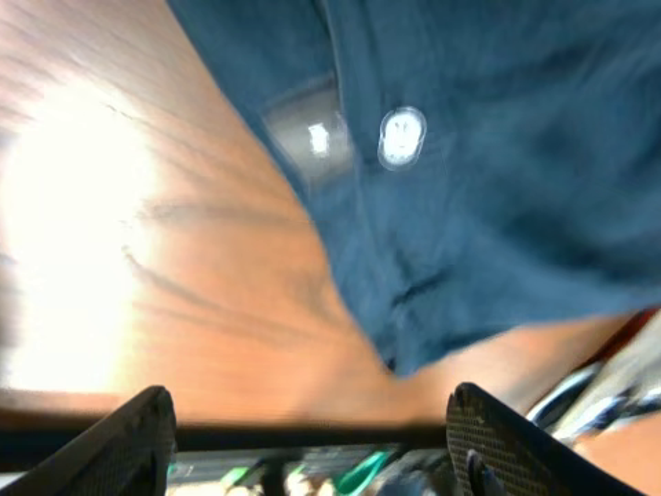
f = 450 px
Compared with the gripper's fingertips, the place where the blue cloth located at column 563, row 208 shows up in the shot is higher.
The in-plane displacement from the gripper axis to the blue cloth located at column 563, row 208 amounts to 148 millimetres right and 21 millimetres down.
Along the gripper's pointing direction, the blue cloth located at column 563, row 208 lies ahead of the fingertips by 173 millimetres.
